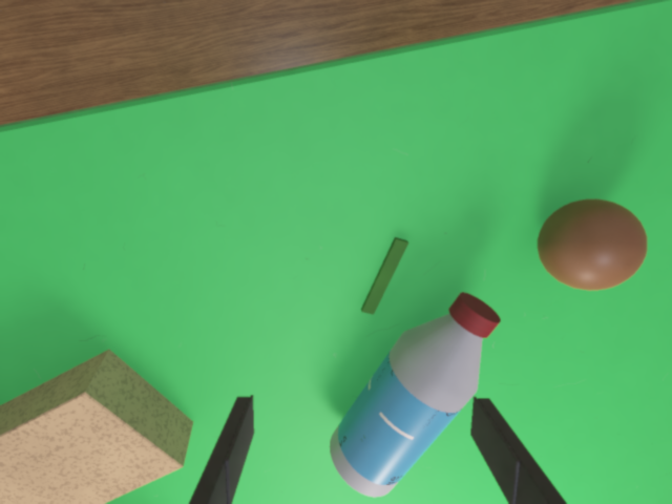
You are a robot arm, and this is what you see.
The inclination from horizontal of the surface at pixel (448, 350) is 48 degrees.
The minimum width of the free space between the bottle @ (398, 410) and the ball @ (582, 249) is 4 centimetres.
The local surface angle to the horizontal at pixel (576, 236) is 64 degrees.
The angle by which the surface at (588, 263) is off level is 38 degrees.
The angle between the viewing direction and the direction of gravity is 29 degrees.
